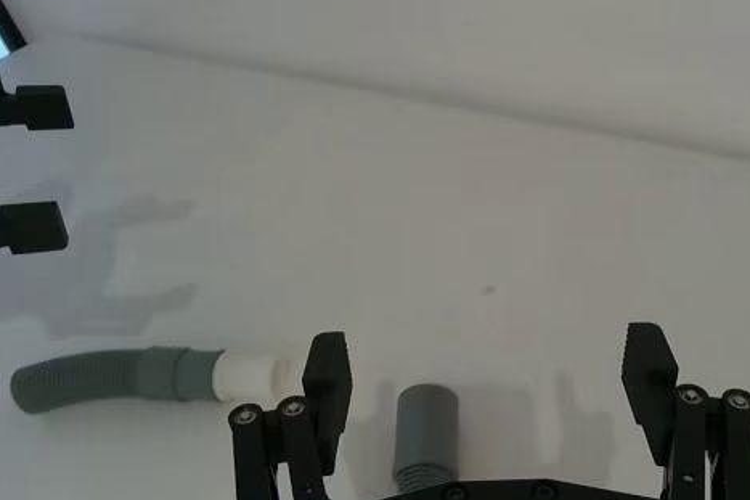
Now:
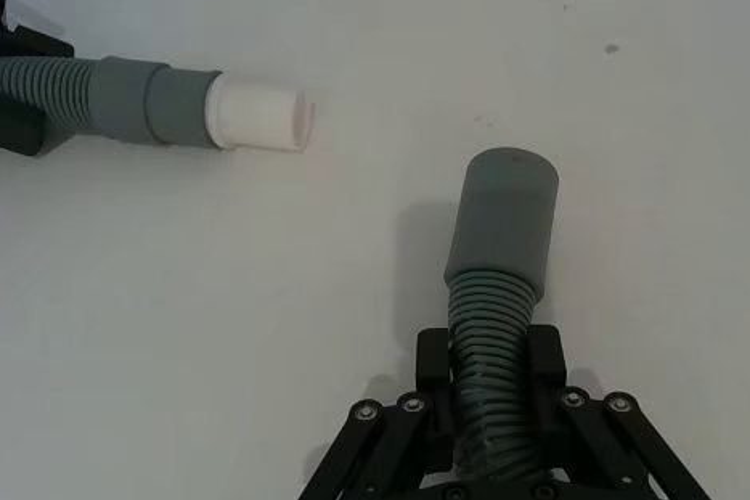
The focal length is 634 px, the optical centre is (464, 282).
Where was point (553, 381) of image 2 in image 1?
out of view
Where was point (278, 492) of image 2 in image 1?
out of view
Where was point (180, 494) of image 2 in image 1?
out of view
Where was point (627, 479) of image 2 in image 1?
on the gripper
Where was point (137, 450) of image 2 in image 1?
out of view
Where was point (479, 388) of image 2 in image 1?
out of view
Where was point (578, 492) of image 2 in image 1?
on the gripper
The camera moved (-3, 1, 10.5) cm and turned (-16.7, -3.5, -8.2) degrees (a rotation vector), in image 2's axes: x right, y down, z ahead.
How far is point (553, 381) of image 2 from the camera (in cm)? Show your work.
Match in image 1: out of view, so can't triangulate
Estimated depth ≈ 15.8 cm
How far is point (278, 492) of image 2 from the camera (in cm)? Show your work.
Match in image 1: out of view, so can't triangulate
Estimated depth ≈ 16.9 cm
